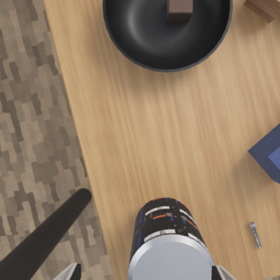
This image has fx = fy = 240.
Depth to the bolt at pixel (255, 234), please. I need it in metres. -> 0.295 m
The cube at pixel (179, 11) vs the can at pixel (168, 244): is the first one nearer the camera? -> no
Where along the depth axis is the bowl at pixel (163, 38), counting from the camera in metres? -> 0.286 m
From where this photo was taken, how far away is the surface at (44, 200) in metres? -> 1.286 m
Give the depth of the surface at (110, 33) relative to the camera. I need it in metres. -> 0.257 m
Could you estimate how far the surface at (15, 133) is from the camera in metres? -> 1.268 m
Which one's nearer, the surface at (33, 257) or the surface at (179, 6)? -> the surface at (179, 6)
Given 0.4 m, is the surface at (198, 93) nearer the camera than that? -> yes
